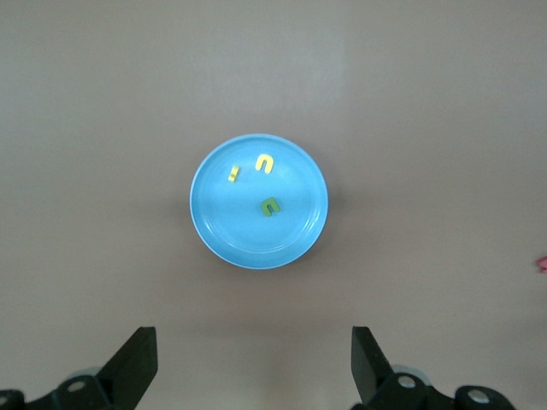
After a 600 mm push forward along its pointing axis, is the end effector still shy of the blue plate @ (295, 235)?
no

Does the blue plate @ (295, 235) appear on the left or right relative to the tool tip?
Confirmed: right.

